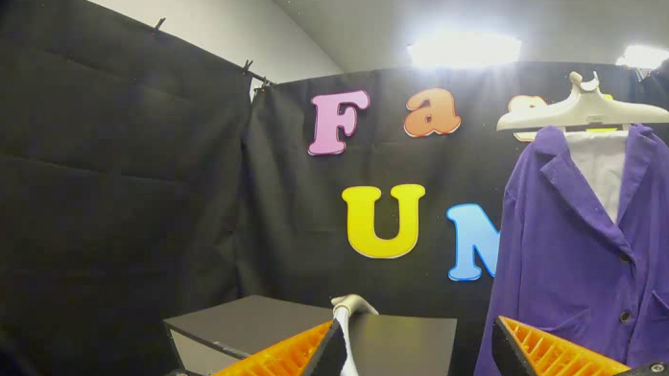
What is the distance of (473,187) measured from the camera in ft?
3.381

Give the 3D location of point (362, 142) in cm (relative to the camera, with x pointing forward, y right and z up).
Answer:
(122.3, 10.5, 20.5)

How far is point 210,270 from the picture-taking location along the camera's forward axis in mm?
1140

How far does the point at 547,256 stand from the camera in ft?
1.367

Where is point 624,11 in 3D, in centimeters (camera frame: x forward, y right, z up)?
(146.7, 247.3, 197.2)

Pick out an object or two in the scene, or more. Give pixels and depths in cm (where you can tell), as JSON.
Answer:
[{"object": "grey cabinet", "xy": [386, 350], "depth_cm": 45.0}, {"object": "pale hanger", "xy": [585, 109]}, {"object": "purple jacket", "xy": [597, 254], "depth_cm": 36.7}]

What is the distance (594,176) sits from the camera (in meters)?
0.408

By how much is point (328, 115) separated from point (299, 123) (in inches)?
5.18

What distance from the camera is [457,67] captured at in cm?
119.5

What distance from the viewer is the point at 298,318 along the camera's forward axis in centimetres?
62.0

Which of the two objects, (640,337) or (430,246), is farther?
(430,246)

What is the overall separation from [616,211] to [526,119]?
270 millimetres

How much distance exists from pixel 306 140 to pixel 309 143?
20 millimetres

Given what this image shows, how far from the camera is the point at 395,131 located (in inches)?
47.00

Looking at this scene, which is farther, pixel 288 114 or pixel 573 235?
pixel 288 114

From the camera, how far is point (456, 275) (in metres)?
0.956

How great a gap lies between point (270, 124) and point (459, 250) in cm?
98.6

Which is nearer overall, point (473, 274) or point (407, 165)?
point (473, 274)
